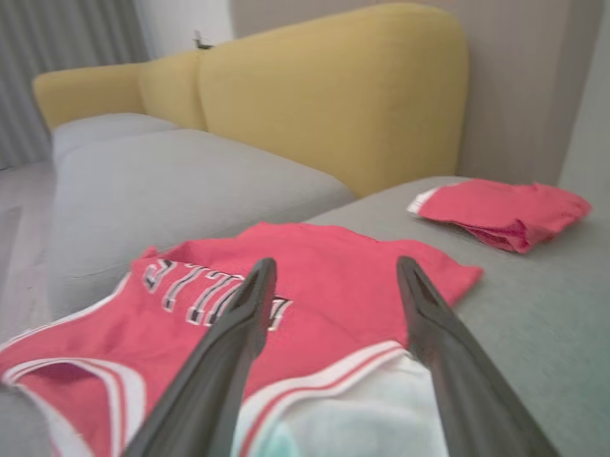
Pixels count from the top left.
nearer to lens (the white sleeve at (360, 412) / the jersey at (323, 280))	The white sleeve.
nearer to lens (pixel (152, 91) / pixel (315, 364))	Pixel (315, 364).
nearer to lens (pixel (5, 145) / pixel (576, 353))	Pixel (576, 353).
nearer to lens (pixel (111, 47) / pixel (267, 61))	Pixel (267, 61).
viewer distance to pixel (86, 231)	53 centimeters.
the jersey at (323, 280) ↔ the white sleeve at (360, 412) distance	16 centimeters.
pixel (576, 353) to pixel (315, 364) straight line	18 centimeters.
